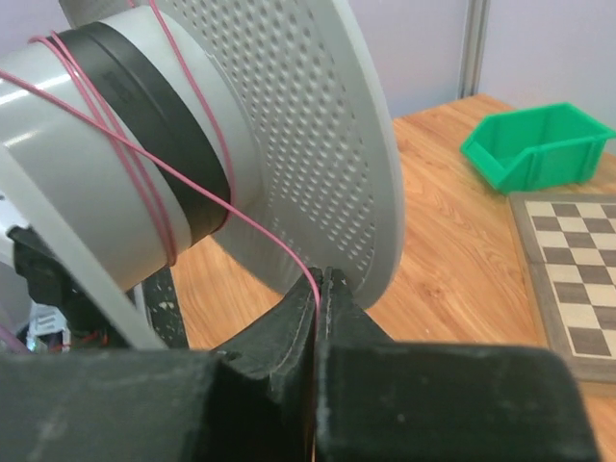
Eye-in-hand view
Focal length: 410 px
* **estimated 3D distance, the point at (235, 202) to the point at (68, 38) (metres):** 0.071
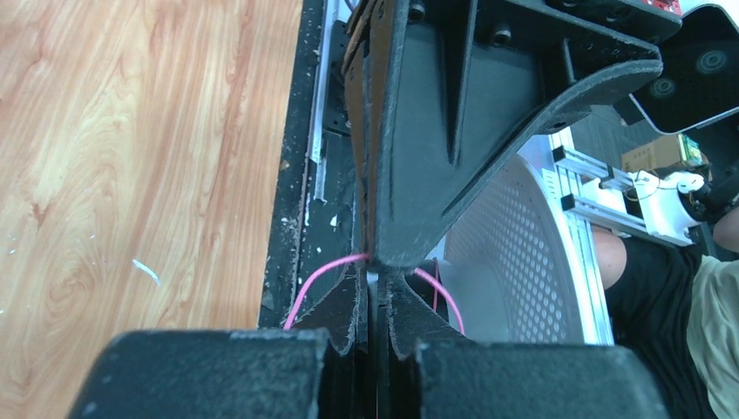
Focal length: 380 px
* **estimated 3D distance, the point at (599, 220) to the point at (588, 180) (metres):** 0.100
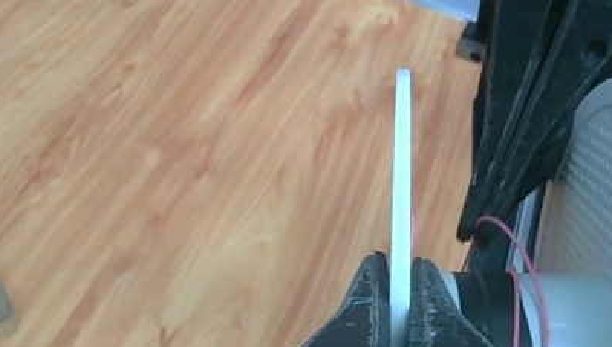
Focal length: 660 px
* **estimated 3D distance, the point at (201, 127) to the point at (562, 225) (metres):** 0.463
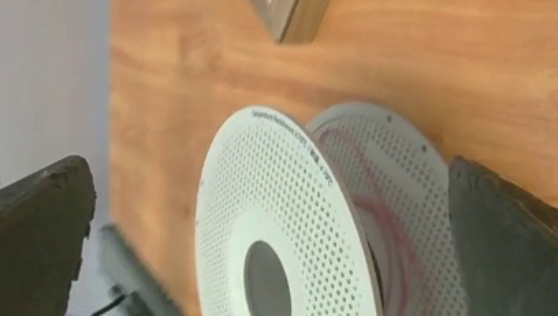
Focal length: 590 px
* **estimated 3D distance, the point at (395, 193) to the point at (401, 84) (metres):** 0.059
